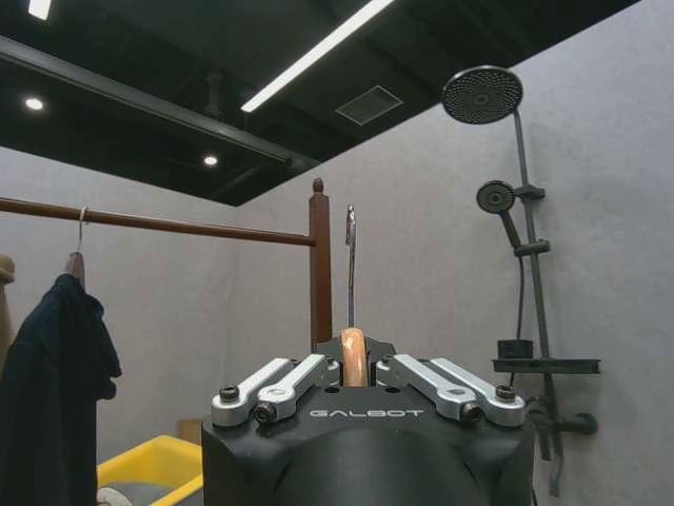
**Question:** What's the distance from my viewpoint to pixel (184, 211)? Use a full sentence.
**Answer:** From the lens, pixel (184, 211) is about 2.69 meters away.

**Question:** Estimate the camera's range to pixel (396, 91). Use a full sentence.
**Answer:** The estimated depth of pixel (396, 91) from the camera is 4.16 meters.

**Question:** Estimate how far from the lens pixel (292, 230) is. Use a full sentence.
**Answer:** From the viewpoint of this photo, pixel (292, 230) is 2.38 meters away.

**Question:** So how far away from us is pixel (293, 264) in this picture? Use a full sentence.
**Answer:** Pixel (293, 264) has a depth from the camera of 2.36 meters.

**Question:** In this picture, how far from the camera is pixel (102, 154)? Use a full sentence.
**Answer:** The distance from the camera to pixel (102, 154) is 5.29 meters.

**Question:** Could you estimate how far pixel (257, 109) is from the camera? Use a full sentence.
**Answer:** The distance from the camera to pixel (257, 109) comes out to 4.63 meters.

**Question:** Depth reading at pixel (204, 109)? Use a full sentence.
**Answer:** Relative to the camera, pixel (204, 109) sits at a depth of 4.93 meters.

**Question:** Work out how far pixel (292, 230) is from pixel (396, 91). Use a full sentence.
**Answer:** The vector from pixel (292, 230) to pixel (396, 91) has a length of 2.49 meters.

